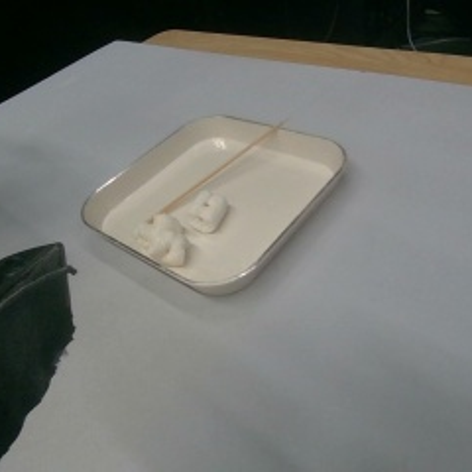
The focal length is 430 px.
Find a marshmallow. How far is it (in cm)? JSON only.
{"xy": [209, 207], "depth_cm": 28.7}
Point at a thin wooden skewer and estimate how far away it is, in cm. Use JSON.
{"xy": [174, 203], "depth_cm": 31.5}
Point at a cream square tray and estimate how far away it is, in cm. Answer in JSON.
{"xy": [278, 179], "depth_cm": 30.9}
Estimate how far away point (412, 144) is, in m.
0.310
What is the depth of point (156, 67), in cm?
51.7
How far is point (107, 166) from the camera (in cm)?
37.6
